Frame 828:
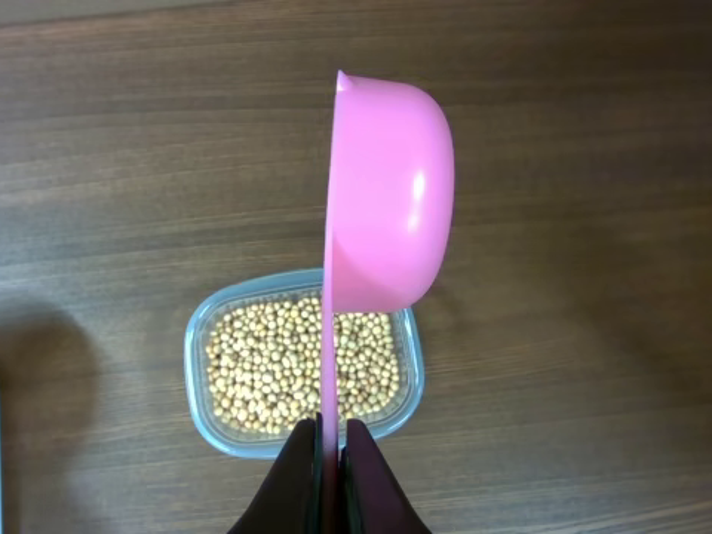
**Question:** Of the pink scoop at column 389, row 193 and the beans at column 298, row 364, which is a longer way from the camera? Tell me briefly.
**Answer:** The beans.

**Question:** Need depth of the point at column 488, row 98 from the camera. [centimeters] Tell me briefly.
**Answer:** 46.3 centimeters from the camera.

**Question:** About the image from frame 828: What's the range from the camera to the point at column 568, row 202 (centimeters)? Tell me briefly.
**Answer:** The point at column 568, row 202 sits about 45.0 centimeters away.

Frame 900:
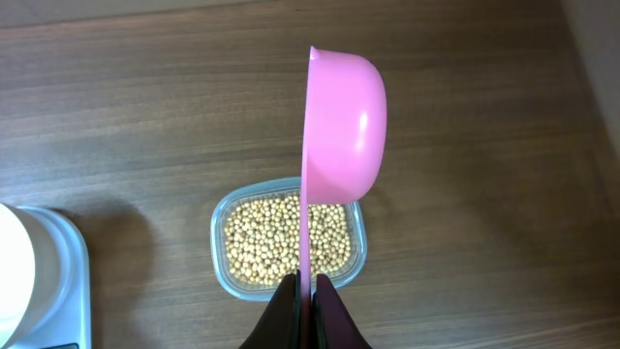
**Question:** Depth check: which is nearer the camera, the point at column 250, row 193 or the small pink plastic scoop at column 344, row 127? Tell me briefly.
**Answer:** The small pink plastic scoop at column 344, row 127 is nearer the lens.

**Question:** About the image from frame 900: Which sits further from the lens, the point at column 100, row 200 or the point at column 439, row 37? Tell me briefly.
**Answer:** The point at column 439, row 37 is farther.

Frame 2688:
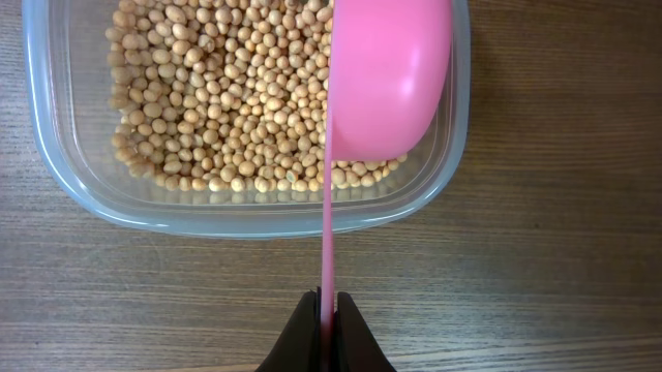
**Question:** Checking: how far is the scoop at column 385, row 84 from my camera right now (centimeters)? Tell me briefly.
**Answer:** I'd estimate 9.3 centimeters.

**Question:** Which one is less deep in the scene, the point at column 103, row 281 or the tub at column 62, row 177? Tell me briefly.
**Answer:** The tub at column 62, row 177 is nearer the lens.

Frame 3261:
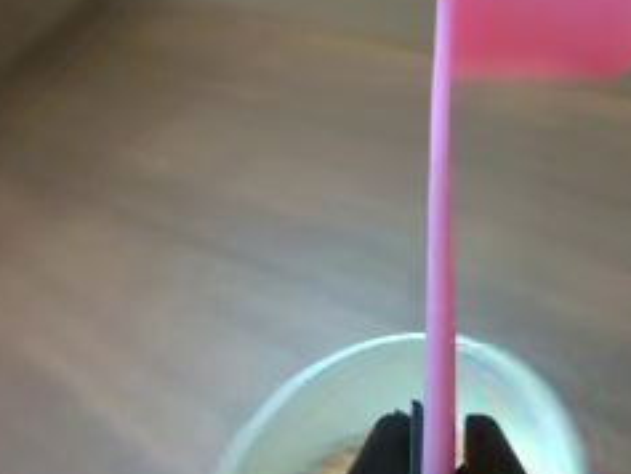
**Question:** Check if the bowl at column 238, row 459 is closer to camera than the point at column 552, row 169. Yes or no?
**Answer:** yes

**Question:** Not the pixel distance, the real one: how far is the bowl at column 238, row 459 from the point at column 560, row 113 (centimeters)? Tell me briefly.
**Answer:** Close to 34.5 centimeters.

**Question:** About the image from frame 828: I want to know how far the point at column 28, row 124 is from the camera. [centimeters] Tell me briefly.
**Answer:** 41.4 centimeters, roughly.

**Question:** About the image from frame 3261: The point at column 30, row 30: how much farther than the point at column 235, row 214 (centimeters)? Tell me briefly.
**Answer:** by 33.8 centimeters

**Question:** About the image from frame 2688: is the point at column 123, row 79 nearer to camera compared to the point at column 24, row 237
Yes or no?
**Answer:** yes

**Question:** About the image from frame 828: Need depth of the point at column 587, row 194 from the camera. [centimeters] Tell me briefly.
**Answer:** It's about 45.3 centimeters away.

